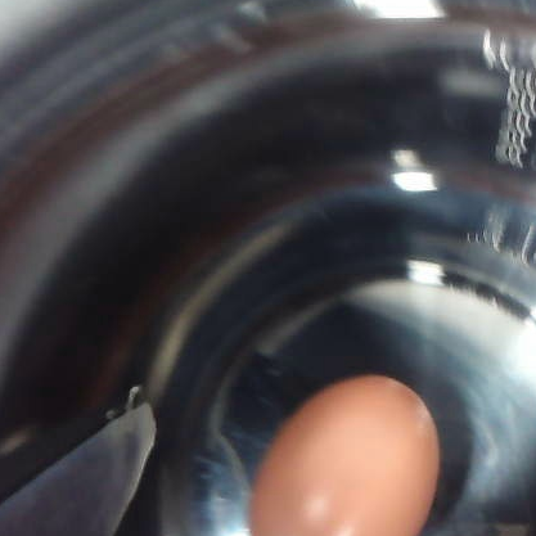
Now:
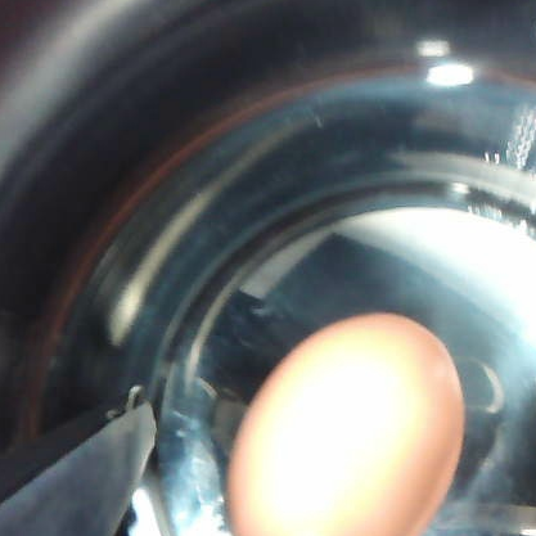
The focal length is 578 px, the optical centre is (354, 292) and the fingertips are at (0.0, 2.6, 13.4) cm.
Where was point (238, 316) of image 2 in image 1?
[254, 375]
